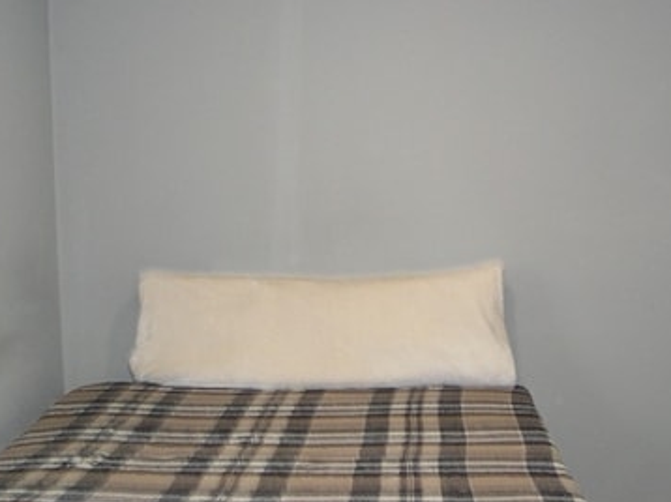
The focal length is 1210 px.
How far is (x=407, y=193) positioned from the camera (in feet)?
12.9

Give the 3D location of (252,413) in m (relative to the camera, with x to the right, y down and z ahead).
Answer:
(-0.23, 0.45, 3.35)

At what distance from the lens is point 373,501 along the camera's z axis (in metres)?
2.57

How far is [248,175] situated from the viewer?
13.0 feet

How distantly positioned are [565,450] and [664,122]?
1.12 metres

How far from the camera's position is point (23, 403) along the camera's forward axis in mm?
3647

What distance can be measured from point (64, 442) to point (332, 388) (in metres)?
0.86

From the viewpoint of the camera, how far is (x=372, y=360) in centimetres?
363

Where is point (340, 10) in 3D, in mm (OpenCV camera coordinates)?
(16, -772, 3910)

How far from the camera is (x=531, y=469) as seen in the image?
2765 mm

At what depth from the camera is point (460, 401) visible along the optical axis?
3415 mm

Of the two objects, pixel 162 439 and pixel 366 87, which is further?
pixel 366 87

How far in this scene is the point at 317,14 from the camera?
3913 millimetres

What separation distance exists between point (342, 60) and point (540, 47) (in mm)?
637

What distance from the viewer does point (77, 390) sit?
12.0 feet

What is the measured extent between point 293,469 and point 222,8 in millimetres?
1721

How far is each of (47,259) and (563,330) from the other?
1.69m

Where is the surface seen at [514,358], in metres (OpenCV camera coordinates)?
(0.58, 0.35, 3.89)

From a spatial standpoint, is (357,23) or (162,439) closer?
(162,439)

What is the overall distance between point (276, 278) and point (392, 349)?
1.68 feet
